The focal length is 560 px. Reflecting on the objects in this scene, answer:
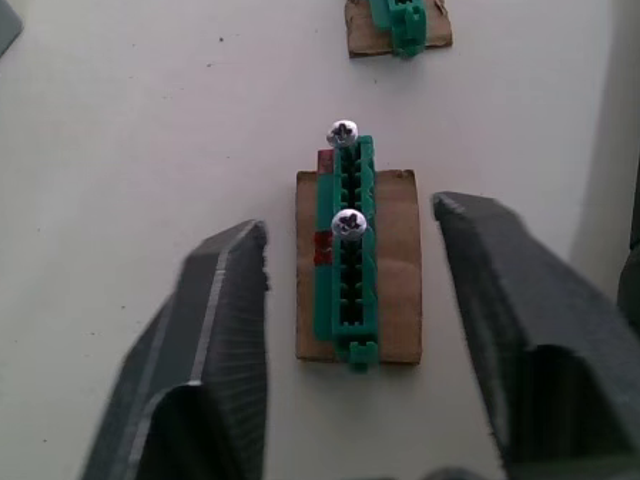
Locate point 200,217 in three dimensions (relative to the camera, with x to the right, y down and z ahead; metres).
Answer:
(-0.027, -0.005, 0.127)

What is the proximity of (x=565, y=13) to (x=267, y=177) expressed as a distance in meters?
0.09

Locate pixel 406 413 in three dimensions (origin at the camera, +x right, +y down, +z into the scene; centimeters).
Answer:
(1.6, 3.2, 10.6)

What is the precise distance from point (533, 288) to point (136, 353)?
4.9cm

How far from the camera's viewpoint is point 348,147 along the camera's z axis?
113 mm

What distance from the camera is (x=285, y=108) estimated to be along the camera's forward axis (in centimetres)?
13.8

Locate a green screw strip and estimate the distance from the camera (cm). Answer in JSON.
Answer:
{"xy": [349, 267], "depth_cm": 10.4}

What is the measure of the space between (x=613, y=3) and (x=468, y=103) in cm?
5.2

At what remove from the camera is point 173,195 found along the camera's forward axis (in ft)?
0.43

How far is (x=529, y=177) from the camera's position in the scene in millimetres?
125

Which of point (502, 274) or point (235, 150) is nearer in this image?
point (502, 274)

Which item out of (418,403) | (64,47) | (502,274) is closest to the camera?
(502,274)

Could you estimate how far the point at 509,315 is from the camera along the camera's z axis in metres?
0.07

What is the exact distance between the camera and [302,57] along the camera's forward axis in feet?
0.47

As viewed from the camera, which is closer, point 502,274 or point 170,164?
point 502,274

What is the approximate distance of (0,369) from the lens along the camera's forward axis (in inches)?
4.57

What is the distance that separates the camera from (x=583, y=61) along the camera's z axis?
0.14m

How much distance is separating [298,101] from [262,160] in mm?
19
